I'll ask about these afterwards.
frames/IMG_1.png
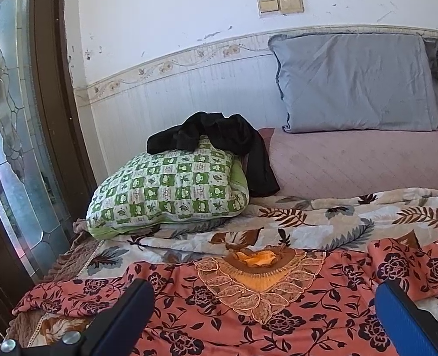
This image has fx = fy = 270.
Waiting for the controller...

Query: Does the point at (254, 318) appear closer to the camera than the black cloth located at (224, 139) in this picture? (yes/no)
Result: yes
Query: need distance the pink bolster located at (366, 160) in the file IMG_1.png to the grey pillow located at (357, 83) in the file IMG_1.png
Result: approx. 28.0 cm
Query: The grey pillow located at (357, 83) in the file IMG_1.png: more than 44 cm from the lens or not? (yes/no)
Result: yes
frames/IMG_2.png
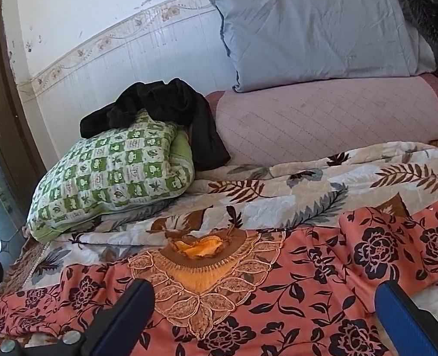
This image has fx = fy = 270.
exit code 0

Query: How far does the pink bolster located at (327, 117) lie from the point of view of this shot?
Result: approx. 60.9 cm
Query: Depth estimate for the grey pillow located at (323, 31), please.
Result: approx. 63.9 cm
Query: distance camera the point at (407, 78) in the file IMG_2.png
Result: approx. 59.0 cm
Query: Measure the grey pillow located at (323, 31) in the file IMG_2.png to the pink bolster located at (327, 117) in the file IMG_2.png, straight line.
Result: approx. 28.0 cm
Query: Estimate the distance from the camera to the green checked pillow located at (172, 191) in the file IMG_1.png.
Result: approx. 72.8 cm
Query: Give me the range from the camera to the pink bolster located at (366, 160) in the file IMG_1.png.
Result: approx. 70.9 cm
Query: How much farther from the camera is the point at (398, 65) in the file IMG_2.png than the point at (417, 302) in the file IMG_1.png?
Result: 27.5 cm
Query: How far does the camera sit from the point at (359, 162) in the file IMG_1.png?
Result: approx. 71.5 cm
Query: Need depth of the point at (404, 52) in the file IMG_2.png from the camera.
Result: approx. 58.8 cm
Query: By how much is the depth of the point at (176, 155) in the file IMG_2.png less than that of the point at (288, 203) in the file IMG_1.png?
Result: 10.1 cm
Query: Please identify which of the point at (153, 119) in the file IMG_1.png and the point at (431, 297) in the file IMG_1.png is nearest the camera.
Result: the point at (431, 297) in the file IMG_1.png
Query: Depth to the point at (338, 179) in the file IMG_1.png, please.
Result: approx. 73.1 cm
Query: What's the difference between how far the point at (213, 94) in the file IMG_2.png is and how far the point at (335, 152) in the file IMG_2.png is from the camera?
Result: approx. 25.5 cm
